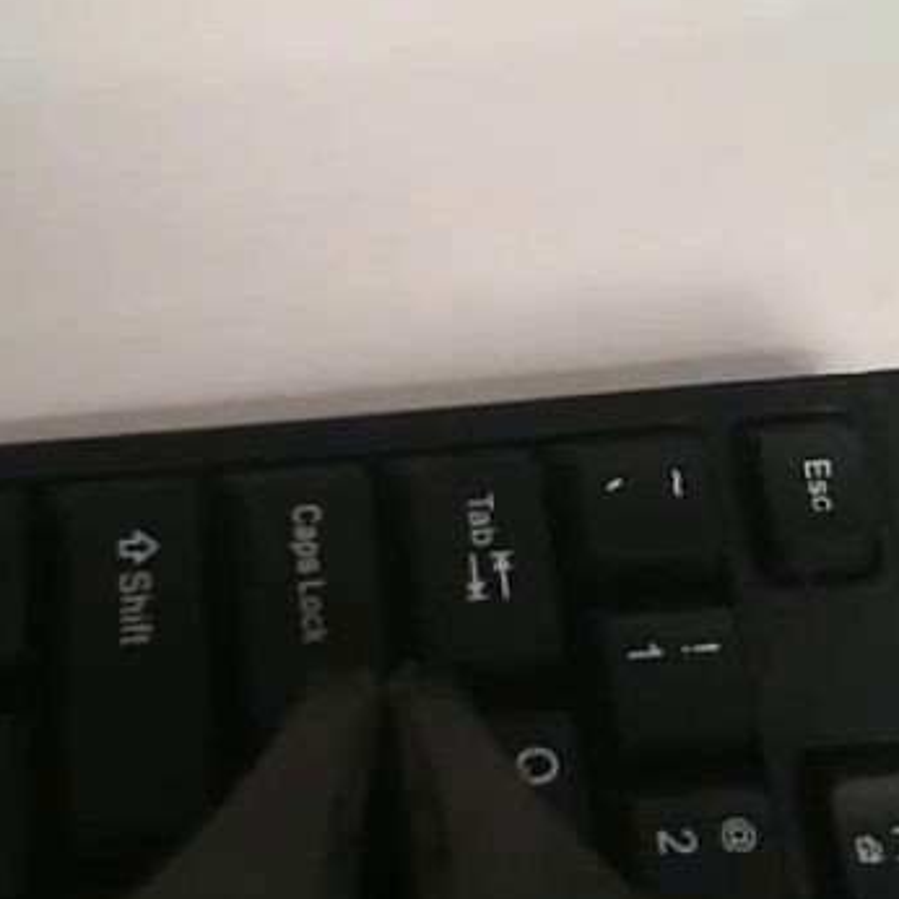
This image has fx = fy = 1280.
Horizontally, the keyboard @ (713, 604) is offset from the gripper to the right.
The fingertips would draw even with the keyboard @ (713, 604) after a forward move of 2 centimetres.
